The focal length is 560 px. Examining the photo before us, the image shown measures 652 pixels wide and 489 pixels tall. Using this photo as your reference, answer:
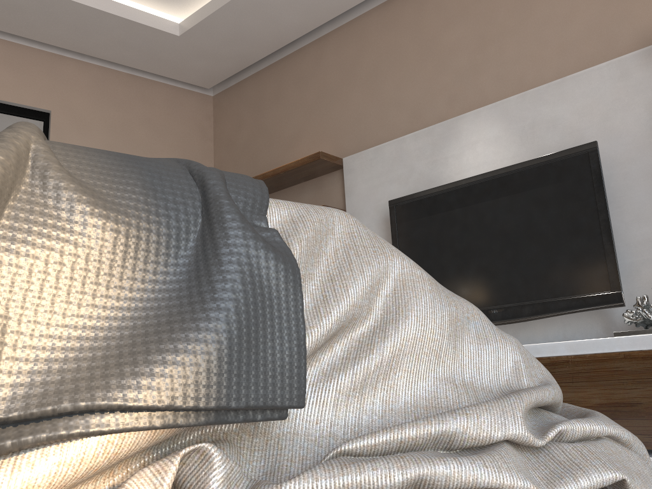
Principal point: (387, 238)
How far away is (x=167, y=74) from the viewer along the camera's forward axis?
404 cm

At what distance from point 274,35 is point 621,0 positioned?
2.15 meters

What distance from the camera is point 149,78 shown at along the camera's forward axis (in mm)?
4079

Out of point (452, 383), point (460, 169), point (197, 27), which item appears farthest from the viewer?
point (197, 27)

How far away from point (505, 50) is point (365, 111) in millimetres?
935

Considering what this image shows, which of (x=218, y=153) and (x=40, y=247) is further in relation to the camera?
(x=218, y=153)

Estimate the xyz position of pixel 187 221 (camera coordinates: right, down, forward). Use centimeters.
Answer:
(-18, -2, 49)

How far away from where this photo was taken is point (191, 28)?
3.53m

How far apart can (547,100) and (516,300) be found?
958 mm

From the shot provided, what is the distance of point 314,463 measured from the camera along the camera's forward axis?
1.60ft

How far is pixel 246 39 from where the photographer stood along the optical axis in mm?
3684

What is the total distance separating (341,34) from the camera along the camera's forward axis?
11.8ft

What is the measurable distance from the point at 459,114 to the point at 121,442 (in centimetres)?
279

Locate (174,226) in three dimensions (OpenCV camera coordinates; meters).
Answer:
(-0.18, -0.01, 0.48)

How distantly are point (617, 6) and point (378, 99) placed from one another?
4.53 feet

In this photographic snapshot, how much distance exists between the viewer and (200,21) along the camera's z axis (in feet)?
11.3

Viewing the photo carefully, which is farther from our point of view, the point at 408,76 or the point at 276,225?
the point at 408,76

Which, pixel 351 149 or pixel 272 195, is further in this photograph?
pixel 272 195

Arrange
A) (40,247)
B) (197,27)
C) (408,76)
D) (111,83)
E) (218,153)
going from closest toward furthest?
(40,247), (408,76), (197,27), (111,83), (218,153)

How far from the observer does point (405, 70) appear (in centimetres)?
325

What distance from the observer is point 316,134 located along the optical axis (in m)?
3.64

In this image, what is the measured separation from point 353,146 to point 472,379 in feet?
9.58

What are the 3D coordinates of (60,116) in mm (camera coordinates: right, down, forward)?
(-2106, -787, 3611)
